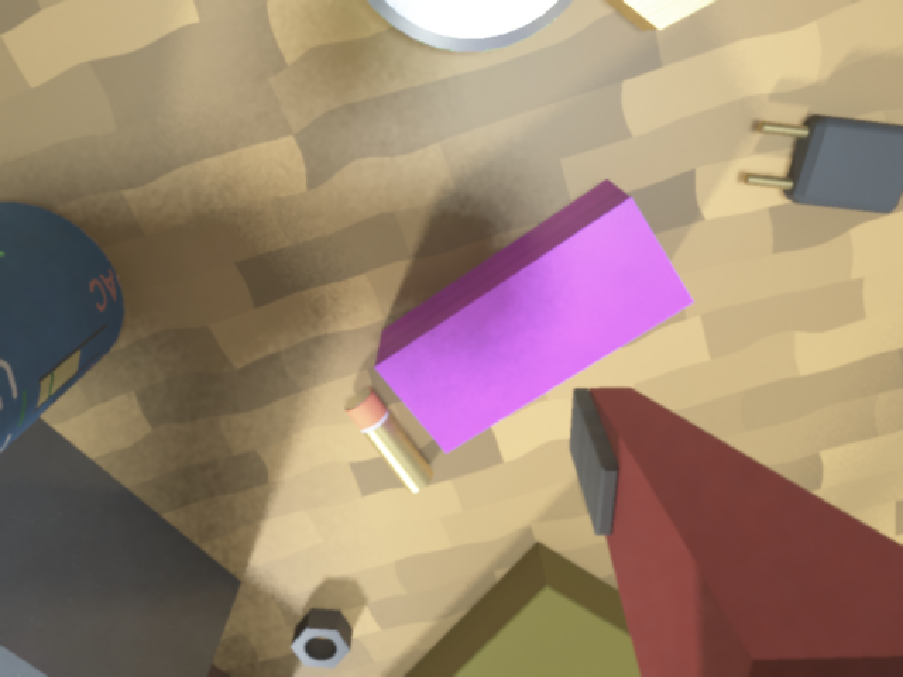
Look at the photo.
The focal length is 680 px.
In gripper-forward terms, how far away is point (247, 217) from the tips, in cm?
16.8

Vertically, in the tool's frame, how far is it from the tool tip's line to the block @ (98, 573), in cm? Count down as positive.
14.5

Closer to the TCP: the charger @ (840, 164) or the block @ (531, 316)?
block

How long is a straight line from the fingertips to the nut @ (318, 646), in cm?
28.2

